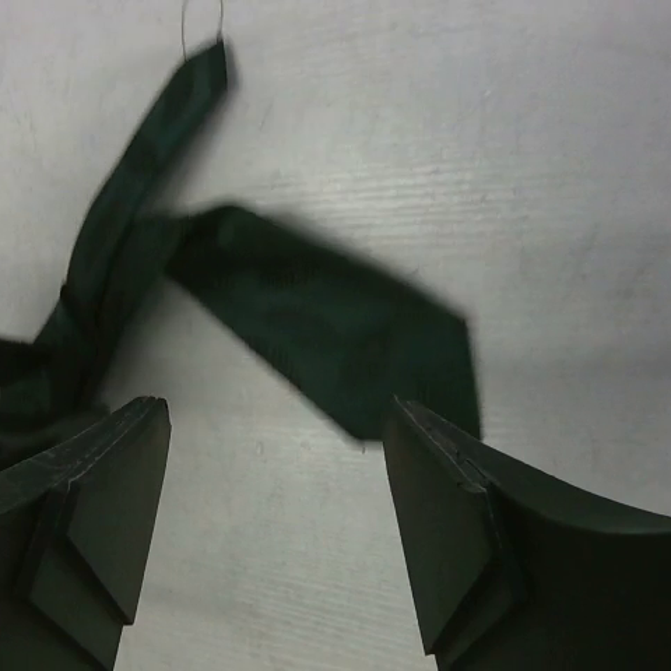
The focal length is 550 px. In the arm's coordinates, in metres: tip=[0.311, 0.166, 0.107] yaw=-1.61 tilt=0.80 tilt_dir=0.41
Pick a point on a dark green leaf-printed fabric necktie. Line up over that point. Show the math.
Dark green leaf-printed fabric necktie: pixel (351, 334)
Where the gripper would land: (365, 340)
Error right in the picture ≈ -0.006 m
Error up in the picture ≈ 0.002 m
Picture right, in the arm's axes = (cos(yaw), sin(yaw)) = (cos(-1.61), sin(-1.61)) = (-0.039, -0.999)
Picture up, in the arm's axes = (-sin(yaw), cos(yaw)) = (0.999, -0.039)
Move = error right · picture right + error up · picture up = -0.006 · (-0.039, -0.999) + 0.002 · (0.999, -0.039) = (0.002, 0.006) m
Target = tip + move = (0.311, 0.166) + (0.002, 0.006) = (0.313, 0.172) m
Length of the move = √(0.002² + 0.006²) = 0.006 m
Lined up before moving (within 0.02 m)? 0.006 < 0.02, so yes
